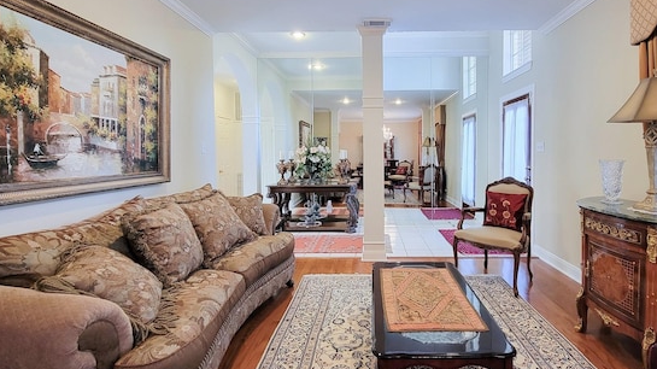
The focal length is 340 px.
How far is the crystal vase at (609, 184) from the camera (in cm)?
237.1
